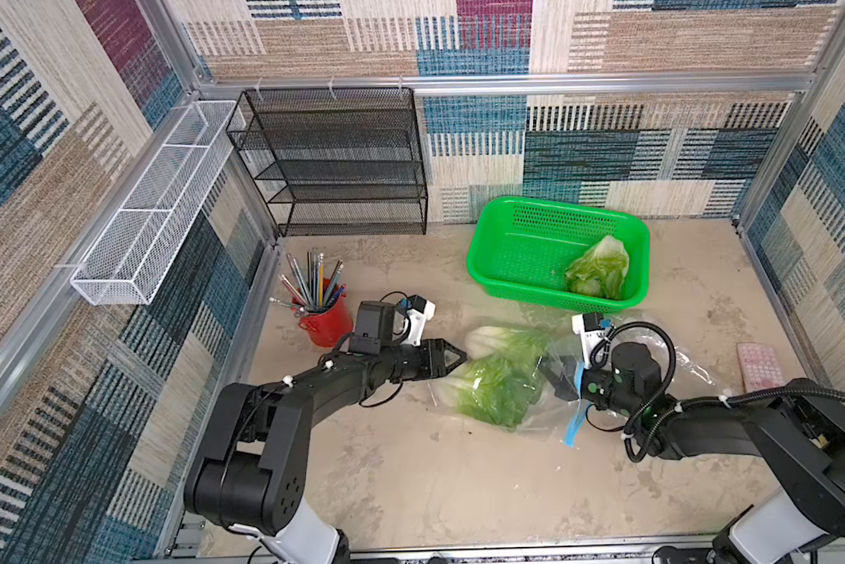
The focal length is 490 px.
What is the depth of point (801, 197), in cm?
104.0
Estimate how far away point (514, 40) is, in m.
0.905
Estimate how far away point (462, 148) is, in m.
1.099
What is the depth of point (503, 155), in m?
1.113
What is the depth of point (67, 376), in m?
0.665
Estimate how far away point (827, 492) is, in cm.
44.8
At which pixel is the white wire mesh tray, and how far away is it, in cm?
(133, 256), 72.1 cm
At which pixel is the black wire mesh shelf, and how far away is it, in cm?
(325, 160), 110.8 cm
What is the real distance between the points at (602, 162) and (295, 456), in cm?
90.6
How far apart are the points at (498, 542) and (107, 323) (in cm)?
68.6
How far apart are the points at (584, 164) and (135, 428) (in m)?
0.998
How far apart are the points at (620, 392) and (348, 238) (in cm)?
76.4
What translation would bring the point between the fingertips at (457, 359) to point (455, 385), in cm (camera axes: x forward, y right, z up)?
-5.4, 0.0, -3.8
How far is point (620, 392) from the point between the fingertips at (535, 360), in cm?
18.5
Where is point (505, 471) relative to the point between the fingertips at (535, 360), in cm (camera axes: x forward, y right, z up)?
-3.4, -5.4, -18.5
